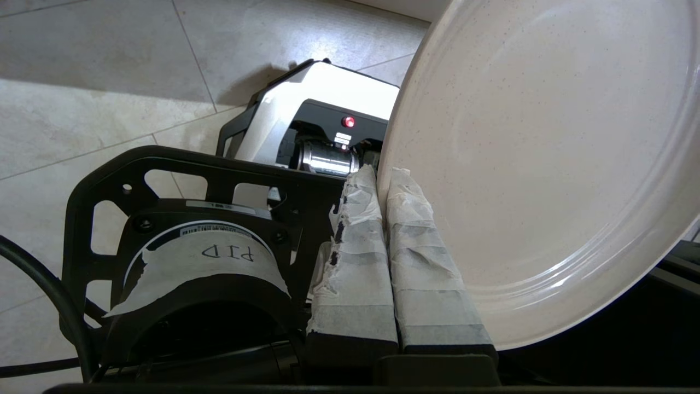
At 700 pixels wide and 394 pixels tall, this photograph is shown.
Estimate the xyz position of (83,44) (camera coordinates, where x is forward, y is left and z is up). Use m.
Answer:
(0.842, 0.649, 0.380)

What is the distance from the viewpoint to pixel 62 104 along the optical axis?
0.867m

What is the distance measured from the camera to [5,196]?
89.7 cm

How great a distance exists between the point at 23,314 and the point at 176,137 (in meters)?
0.694

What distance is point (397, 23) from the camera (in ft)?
3.650

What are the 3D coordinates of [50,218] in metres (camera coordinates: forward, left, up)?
(0.946, 0.820, -0.043)

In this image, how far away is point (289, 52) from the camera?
1040mm

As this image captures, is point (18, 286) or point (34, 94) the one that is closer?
point (34, 94)

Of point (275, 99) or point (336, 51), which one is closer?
point (275, 99)

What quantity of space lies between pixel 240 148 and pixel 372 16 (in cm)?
60.1

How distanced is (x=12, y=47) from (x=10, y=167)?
29.0 centimetres

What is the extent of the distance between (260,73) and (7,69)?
1.899 ft

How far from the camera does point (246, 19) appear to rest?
3.167 ft

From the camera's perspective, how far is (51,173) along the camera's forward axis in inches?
35.91

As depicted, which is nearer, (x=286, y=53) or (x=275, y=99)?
(x=275, y=99)

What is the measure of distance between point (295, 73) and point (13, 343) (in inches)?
45.68

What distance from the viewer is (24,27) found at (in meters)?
0.794

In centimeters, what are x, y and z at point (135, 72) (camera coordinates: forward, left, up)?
(90.6, 56.2, 33.6)

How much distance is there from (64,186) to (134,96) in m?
0.306

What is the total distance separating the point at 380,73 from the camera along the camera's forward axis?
1160mm

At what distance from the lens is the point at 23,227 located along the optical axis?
93.6cm
